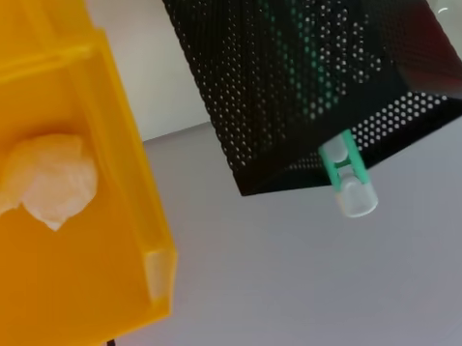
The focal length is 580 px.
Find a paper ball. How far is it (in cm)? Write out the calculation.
Location: (46, 179)
Endpoints: (5, 167), (96, 190)
Span in pixels = √((96 − 5)² + (190 − 167)²) = 94 px
Actual span ≈ 4.8 cm
Distance = focal length × actual span / span in pixels = 580 × 4.8 / 94 = 29.6 cm
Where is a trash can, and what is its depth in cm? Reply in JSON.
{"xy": [43, 269], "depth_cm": 32.9}
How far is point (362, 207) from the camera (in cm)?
23.8
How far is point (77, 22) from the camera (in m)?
0.17
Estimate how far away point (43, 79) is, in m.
0.28
